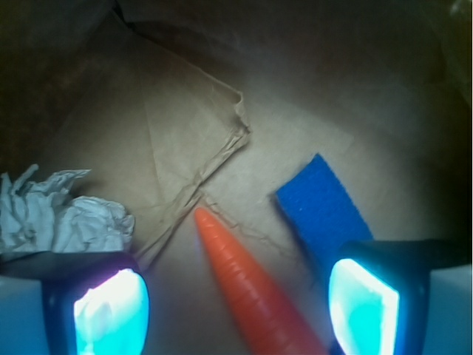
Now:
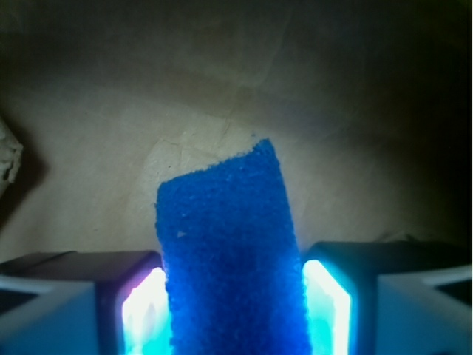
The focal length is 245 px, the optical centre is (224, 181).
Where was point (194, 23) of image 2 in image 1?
[357, 84]
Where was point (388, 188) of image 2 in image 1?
[431, 194]
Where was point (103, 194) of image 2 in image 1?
[279, 164]
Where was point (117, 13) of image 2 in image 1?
[313, 65]
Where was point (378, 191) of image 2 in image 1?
[425, 194]
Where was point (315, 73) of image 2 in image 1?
[412, 127]
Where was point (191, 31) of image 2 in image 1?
[354, 88]
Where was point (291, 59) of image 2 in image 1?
[402, 117]
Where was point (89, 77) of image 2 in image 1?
[277, 92]
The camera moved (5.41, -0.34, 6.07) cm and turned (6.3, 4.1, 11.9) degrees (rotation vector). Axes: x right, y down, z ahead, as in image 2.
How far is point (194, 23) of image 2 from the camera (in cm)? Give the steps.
Same point in image 1: (357, 84)
Lens distortion: too large to triangulate
Estimated depth: about 6.2 cm
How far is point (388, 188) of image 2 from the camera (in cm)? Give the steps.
Same point in image 1: (431, 194)
Lens distortion: too large to triangulate
Estimated depth: about 6.7 cm
